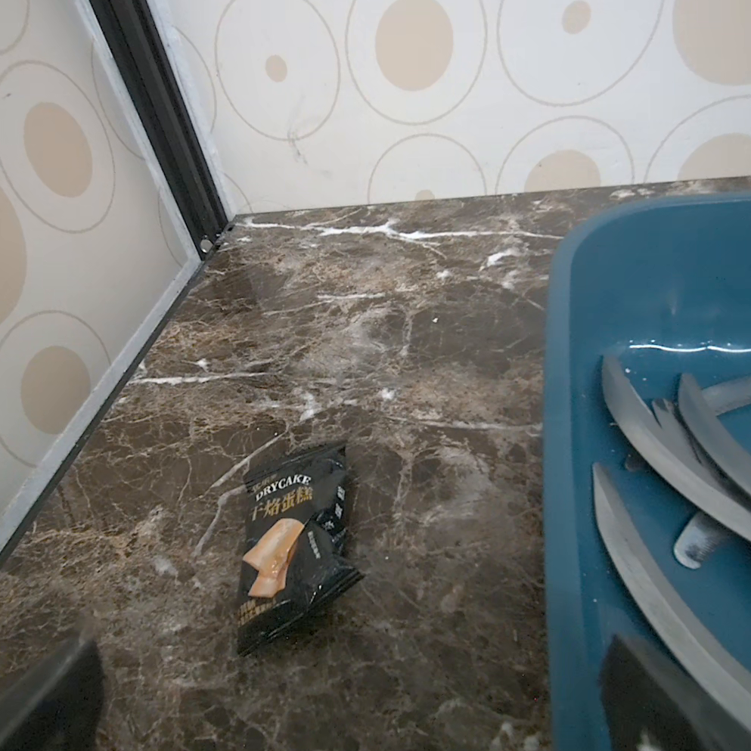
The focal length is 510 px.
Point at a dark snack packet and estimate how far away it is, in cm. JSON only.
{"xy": [299, 573], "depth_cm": 18.8}
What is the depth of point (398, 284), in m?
0.338
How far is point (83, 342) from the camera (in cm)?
38.3
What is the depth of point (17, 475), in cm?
33.2
